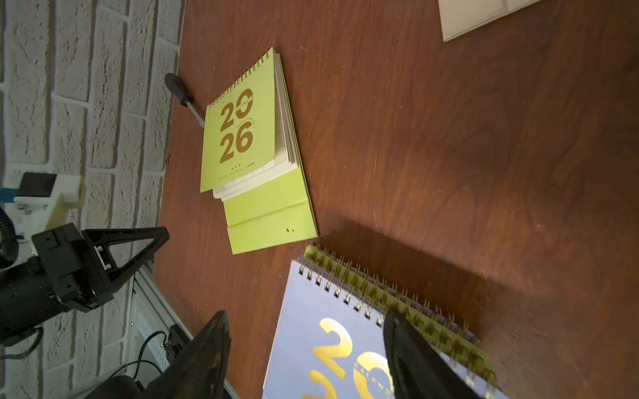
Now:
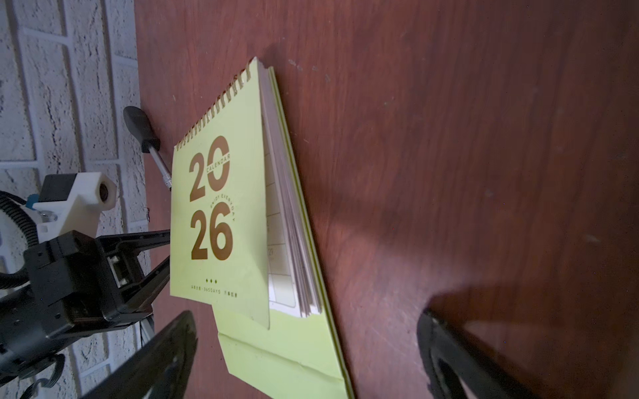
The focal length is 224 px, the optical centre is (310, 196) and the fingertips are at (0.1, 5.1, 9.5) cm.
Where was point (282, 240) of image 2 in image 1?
[281, 129]
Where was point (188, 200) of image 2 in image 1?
[219, 131]
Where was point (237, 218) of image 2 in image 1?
[256, 125]
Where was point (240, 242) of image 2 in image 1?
[258, 136]
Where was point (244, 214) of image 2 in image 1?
[261, 122]
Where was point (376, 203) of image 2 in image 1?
[336, 110]
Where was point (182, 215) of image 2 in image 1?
[213, 141]
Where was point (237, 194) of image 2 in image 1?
[257, 113]
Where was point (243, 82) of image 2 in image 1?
[264, 59]
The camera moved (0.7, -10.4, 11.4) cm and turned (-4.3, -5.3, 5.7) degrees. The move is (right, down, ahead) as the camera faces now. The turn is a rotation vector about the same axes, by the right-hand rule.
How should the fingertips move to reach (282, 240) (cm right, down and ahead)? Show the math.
In image 1: (281, 129)
Lens distortion: small, but non-square pixels can throw off triangulation
Depth ≈ 12.8 cm
Right of the camera = (x - centre x) * depth / focal length = (282 - 310) * 12.8 / 224 = -1.6 cm
Down from the camera = (y - centre y) * depth / focal length = (240 - 196) * 12.8 / 224 = 2.5 cm
Offset = (right, down, depth) - fingertips = (-1.6, 2.5, 12.8) - (0.1, 5.1, 9.5) = (-1.7, -2.6, 3.3) cm
Between the fingers? no
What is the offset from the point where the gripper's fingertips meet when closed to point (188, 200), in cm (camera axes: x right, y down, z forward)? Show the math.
In image 1: (219, 131)
Lens distortion: small, but non-square pixels can throw off triangulation
Depth ≈ 19.8 cm
Right of the camera = (x - centre x) * depth / focal length = (188 - 310) * 19.8 / 224 = -10.8 cm
Down from the camera = (y - centre y) * depth / focal length = (200 - 196) * 19.8 / 224 = 0.4 cm
Offset = (right, down, depth) - fingertips = (-10.8, 0.4, 19.8) - (0.1, 5.1, 9.5) = (-10.9, -4.7, 10.3) cm
Between the fingers? no
